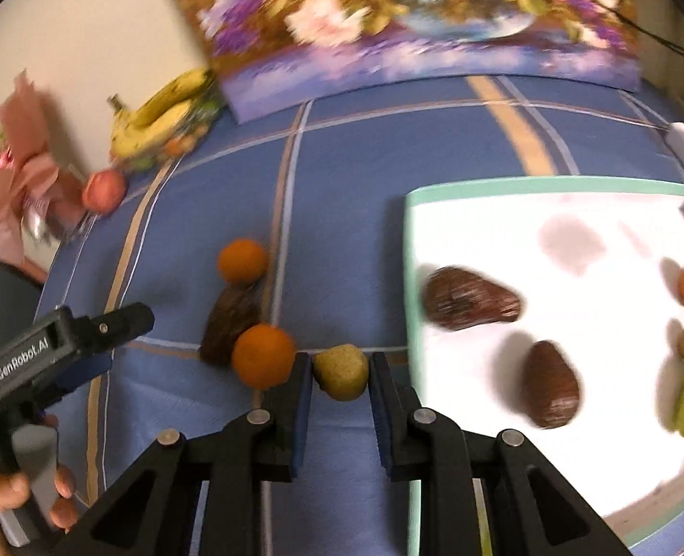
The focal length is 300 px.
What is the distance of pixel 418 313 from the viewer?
146mm

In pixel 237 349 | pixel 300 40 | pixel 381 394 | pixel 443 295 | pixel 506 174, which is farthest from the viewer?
pixel 300 40

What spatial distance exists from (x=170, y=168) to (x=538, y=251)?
0.449 metres

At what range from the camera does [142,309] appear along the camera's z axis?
0.140m

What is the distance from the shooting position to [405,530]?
0.115 metres

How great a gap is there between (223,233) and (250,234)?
0.110ft

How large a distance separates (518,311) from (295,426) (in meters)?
0.125

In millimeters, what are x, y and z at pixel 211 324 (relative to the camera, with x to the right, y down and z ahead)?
(-84, 30, 174)

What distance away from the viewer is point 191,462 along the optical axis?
0.061 m

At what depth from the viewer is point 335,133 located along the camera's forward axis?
0.265m

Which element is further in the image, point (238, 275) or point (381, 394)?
point (238, 275)

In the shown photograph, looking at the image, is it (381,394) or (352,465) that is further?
(352,465)

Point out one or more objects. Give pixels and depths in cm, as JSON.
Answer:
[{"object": "white tray", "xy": [554, 215], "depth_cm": 16.4}, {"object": "table", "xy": [338, 187], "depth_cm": 23.0}, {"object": "small yellow-green round fruit", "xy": [341, 371], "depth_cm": 11.5}]

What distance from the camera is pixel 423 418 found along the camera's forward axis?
77 mm

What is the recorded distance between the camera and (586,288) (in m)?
0.139

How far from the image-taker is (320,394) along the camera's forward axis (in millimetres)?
166

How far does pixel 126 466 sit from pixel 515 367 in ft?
1.048

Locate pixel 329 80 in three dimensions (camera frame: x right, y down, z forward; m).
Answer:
(-0.014, -0.236, 0.294)
